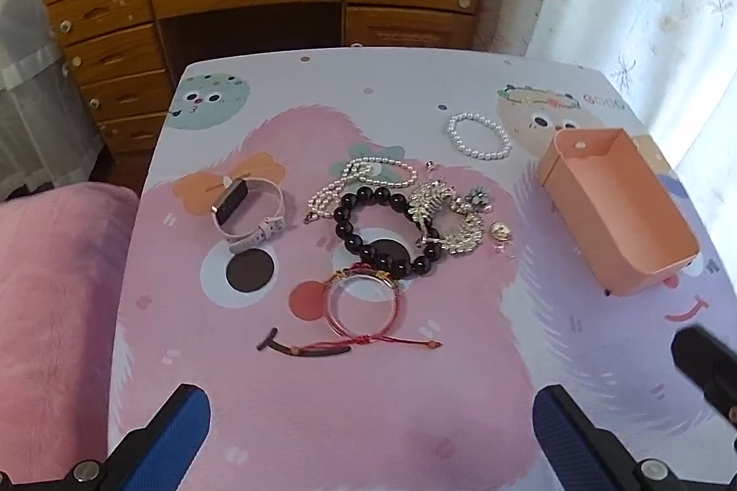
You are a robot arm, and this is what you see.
the peach jewelry box camera distance: 364 mm
depth to the pale pink watch: 339 mm
the pale pink watch near x=239, y=190 ↔ the peach jewelry box near x=634, y=239 distance: 410 mm
